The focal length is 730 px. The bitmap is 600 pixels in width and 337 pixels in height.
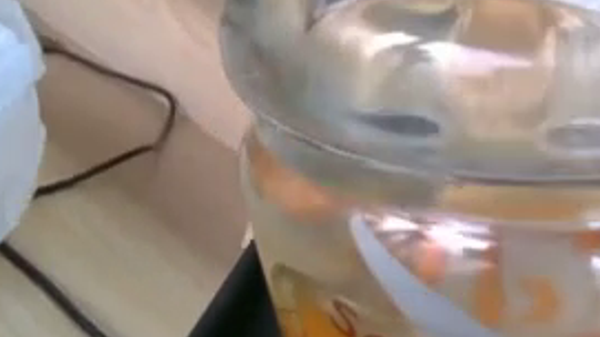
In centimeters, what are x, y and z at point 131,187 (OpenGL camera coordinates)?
(-11.0, -1.4, -52.8)

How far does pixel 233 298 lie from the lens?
0.096 meters

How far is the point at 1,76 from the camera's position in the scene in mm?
430

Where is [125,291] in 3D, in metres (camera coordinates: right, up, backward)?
(-0.093, -0.069, -0.424)

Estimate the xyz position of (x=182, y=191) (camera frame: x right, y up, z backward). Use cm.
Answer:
(-7.9, -1.8, -54.0)

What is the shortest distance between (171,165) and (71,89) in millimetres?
127

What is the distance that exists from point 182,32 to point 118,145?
0.123 m

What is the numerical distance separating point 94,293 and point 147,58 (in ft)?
1.020

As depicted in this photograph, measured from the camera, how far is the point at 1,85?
0.422m

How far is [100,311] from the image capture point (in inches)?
15.90

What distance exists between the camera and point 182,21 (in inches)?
25.22

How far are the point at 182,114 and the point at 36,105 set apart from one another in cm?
22.2

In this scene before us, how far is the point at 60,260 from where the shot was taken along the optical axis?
1.427 ft

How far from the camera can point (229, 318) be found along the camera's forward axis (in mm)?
94

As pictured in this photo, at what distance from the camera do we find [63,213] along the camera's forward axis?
1.563 feet

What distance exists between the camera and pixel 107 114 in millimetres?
620
